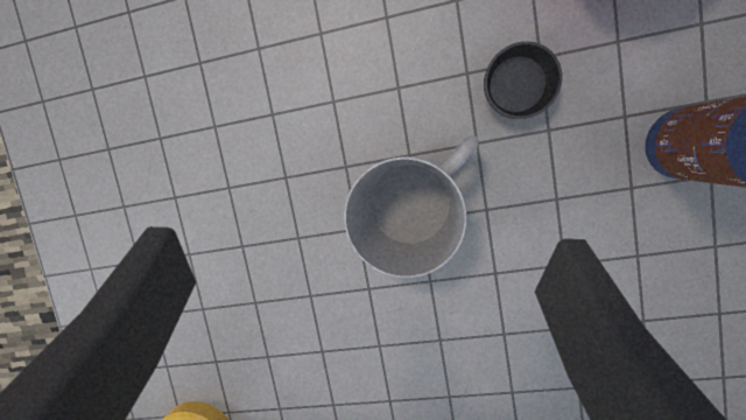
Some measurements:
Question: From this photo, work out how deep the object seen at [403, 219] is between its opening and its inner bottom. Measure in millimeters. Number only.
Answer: 71

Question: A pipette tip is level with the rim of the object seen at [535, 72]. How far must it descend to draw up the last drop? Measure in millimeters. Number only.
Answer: 18

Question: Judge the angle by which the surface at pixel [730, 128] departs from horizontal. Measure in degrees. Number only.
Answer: 89

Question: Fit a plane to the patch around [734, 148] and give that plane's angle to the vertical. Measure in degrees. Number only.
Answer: 0

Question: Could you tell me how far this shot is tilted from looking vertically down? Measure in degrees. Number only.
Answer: 12

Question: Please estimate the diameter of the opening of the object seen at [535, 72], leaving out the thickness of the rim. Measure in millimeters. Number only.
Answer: 53

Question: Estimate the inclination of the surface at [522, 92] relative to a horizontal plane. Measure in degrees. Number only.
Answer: 0

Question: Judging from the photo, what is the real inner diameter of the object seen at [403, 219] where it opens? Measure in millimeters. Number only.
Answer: 85

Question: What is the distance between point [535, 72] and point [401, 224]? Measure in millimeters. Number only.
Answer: 167

